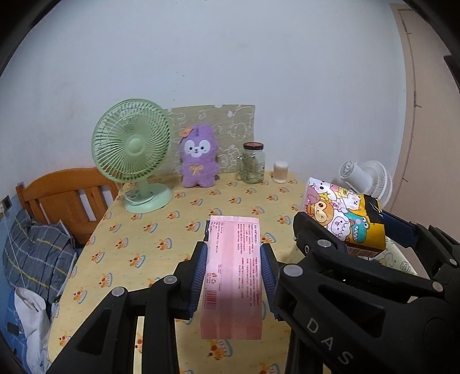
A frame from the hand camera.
Depth of the green desk fan at [130, 142] from the viewer? Round it. 34 cm
Is it the pink tissue pack or the purple plush toy that's closer to the camera? The pink tissue pack
Looking at the purple plush toy, how wide is it? Round it. 12 cm
For this image, determine the depth of the white fan at [366, 177]. Round it. 63 cm
